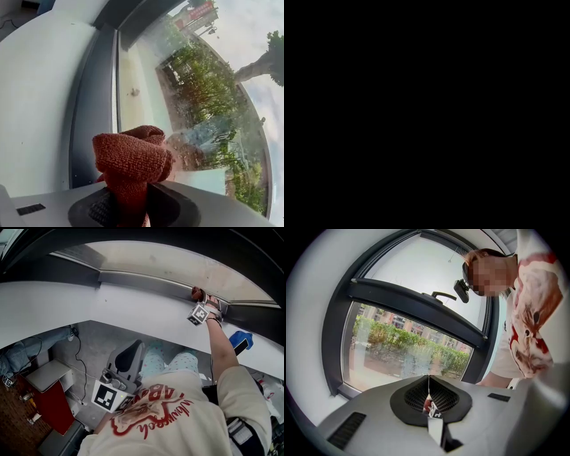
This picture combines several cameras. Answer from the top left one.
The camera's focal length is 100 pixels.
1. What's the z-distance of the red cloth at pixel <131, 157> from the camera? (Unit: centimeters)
Roughly 6.8 cm.
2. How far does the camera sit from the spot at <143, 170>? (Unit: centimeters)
About 6.7 cm from the camera.
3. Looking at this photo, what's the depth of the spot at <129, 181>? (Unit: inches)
About 2.5 in from the camera.
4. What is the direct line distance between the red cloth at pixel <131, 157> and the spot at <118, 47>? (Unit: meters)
About 0.390 m, straight-line.
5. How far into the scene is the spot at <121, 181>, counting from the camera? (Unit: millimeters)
Looks like 64 mm.
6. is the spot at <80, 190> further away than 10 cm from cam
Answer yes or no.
No.
